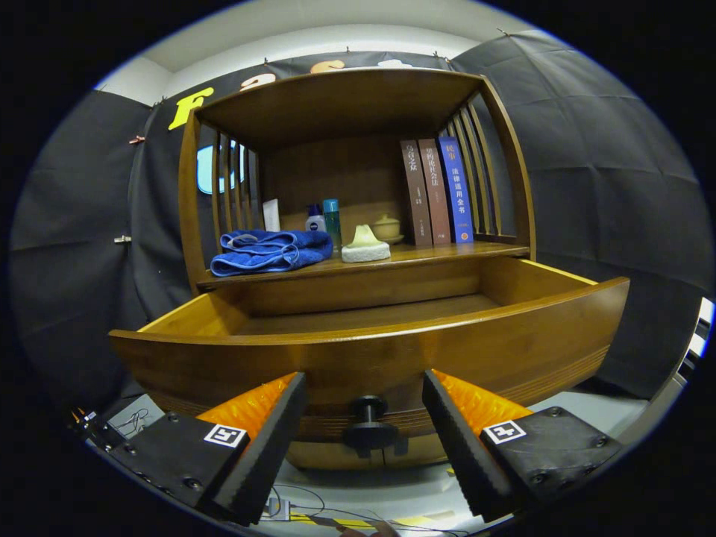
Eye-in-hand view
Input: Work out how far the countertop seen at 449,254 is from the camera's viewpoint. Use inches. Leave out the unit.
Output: 13.0
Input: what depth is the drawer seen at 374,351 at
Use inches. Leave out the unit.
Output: 5.3
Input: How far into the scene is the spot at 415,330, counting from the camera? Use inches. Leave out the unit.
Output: 5.2
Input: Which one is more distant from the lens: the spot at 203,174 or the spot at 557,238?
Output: spot at 203,174
